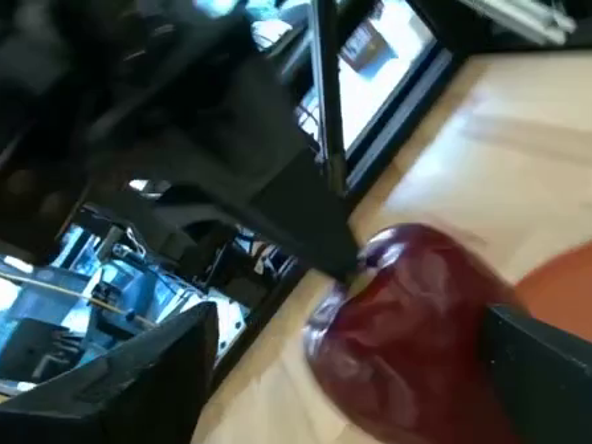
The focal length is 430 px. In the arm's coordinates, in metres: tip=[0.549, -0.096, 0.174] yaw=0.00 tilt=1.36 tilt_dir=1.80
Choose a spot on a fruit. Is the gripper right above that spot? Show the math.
Fruit: pixel (411, 330)
Spot straight below the gripper: (361, 327)
Offset right in the image ≈ 0.010 m
Offset up in the image ≈ -0.002 m
Image right, in the arm's axes = (cos(yaw), sin(yaw)) = (cos(0.00), sin(0.00)) = (1.000, 0.000)
Image up, in the arm's axes = (-sin(yaw), cos(yaw)) = (0.000, 1.000)
Move = offset right × image right + offset up × image up = 0.010 × (1.000, 0.000) + (-0.002) × (0.000, 1.000) = (0.010, -0.002) m
Goal = tip + move = (0.549, -0.096) + (0.010, -0.002) = (0.559, -0.098) m
Length of the move = √(0.010² + (-0.002)²) = 0.010 m
Lined up (within 0.02 m)? 0.010 < 0.02, so yes
